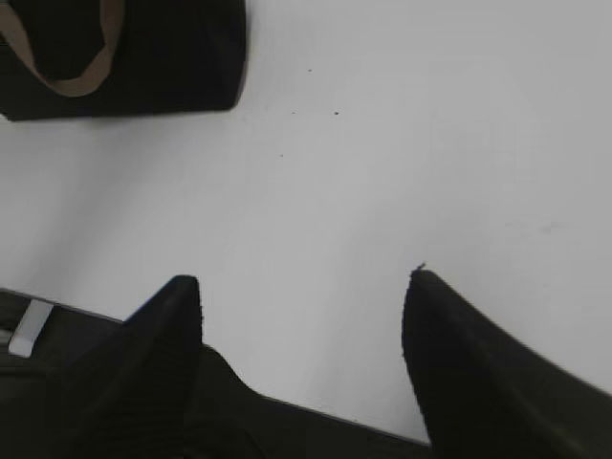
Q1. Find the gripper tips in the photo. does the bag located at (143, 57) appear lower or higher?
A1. The bag located at (143, 57) is higher in the photo.

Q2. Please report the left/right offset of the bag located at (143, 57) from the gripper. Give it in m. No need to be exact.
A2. Approximately 0.13 m left.

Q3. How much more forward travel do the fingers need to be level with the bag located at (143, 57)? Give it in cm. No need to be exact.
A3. The bag located at (143, 57) is 34 cm ahead.

